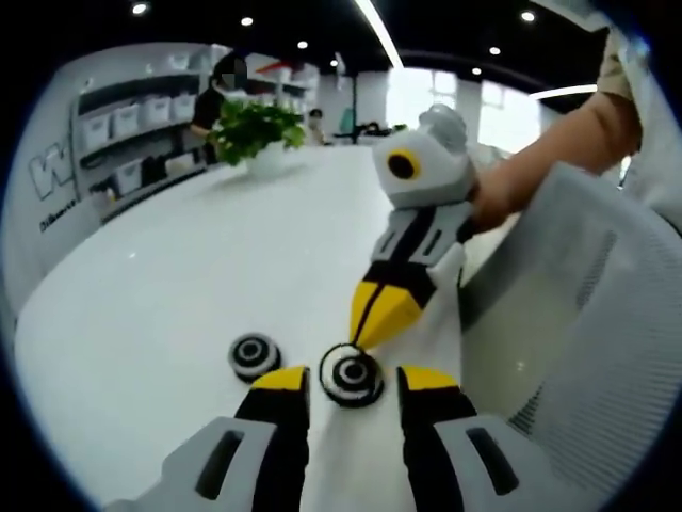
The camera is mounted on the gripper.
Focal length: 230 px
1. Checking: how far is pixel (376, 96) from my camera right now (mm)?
3909mm
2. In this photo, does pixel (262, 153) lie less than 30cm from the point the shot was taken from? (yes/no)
no
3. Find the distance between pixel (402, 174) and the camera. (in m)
0.165m
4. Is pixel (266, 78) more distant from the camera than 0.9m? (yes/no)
yes
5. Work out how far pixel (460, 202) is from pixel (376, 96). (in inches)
203.3in
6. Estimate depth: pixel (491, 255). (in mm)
219mm
